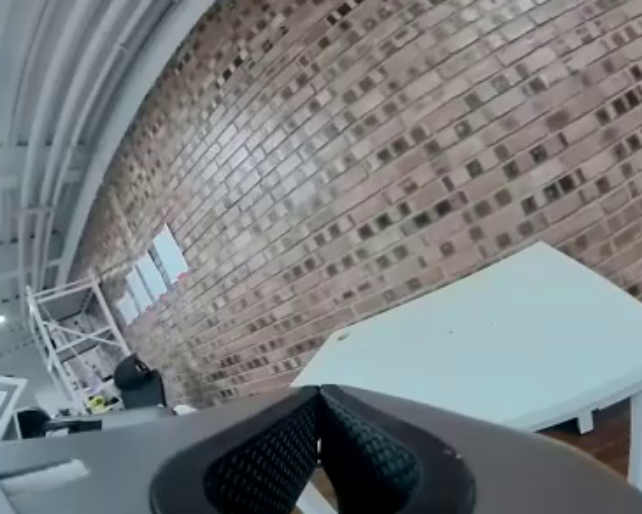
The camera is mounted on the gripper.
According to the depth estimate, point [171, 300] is 151.4 centimeters from the camera.
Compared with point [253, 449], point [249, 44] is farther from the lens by 86.9 centimeters.
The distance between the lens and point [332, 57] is 81.6 centimeters.
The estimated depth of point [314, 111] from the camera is 89.1 centimeters.
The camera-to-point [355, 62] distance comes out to 79.0 centimeters.
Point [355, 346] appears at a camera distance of 78.0 centimeters.
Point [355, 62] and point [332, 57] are 9.3 centimeters apart.
